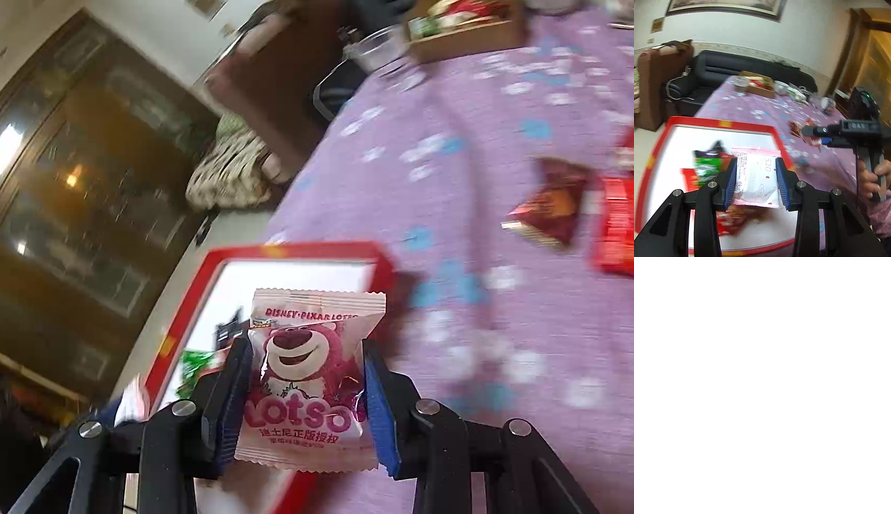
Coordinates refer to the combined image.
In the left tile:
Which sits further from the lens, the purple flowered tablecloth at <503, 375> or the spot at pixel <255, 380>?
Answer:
purple flowered tablecloth at <503, 375>
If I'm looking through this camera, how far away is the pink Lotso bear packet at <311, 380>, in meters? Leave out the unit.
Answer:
0.096
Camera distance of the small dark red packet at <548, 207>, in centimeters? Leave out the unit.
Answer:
16.6
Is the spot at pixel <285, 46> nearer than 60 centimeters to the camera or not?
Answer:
no
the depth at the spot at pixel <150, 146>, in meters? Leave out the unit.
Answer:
2.667
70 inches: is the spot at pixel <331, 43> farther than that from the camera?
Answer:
no
